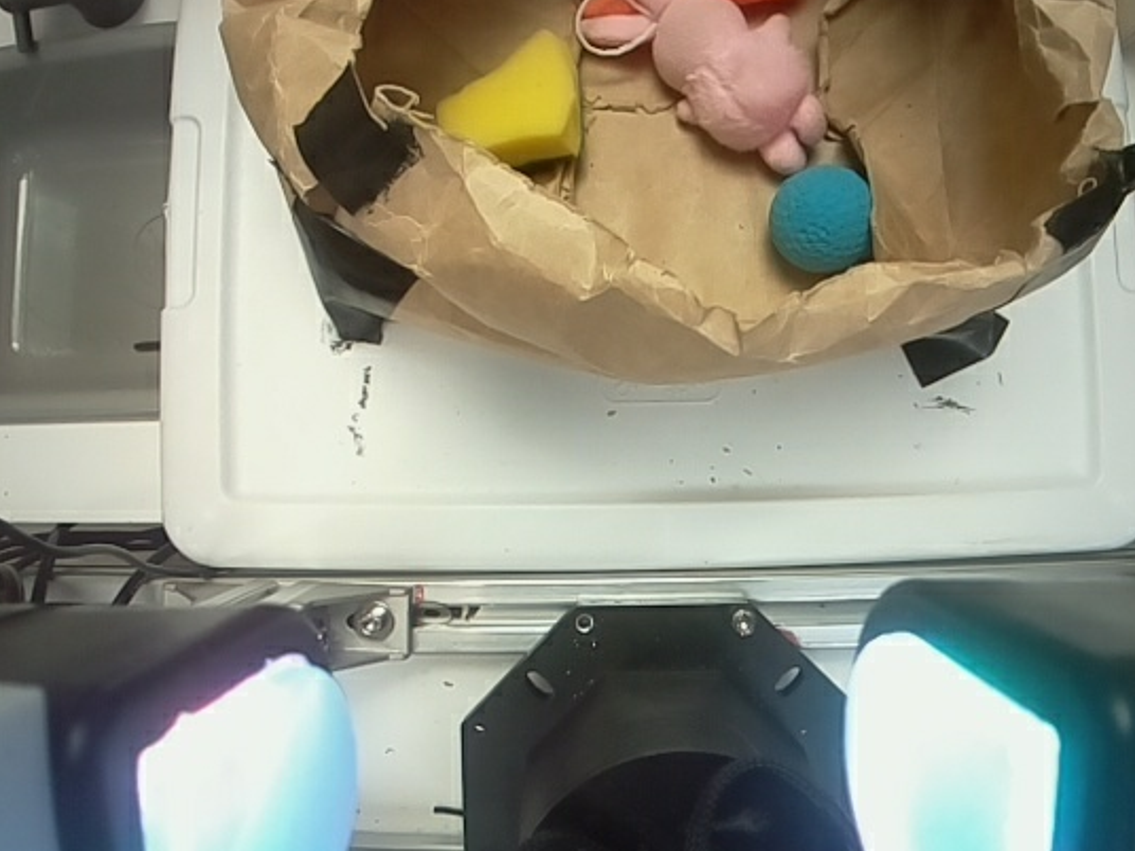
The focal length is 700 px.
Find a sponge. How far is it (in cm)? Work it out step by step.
Position in the image: (513, 102)
Endpoints: (494, 70), (559, 159)
Apparent size = √((559 - 494)² + (159 - 70)²) = 110 px
Actual size ≈ 3.9 cm
Distance from the camera = focal length · actual size / apparent size = 700 · 3.9 / 110 = 24.8 cm
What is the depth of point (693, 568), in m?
0.268
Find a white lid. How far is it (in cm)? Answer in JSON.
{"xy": [646, 466], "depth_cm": 27.0}
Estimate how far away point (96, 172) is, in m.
0.326
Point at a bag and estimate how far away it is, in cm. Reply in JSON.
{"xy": [625, 297], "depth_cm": 15.7}
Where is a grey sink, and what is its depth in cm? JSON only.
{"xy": [43, 244], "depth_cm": 31.8}
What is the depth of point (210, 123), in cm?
28.0
